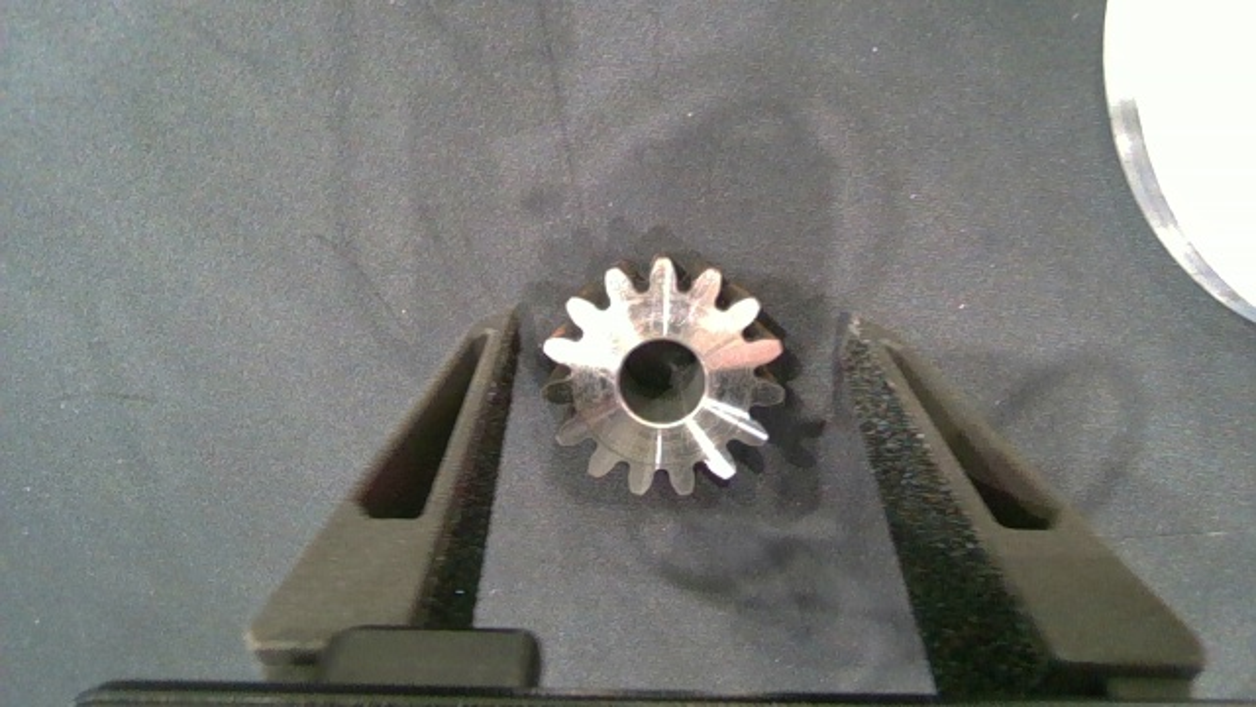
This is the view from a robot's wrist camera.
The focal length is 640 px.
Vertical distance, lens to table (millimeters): 132
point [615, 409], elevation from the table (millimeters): 20
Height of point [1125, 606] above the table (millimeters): 71
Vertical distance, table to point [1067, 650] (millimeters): 76
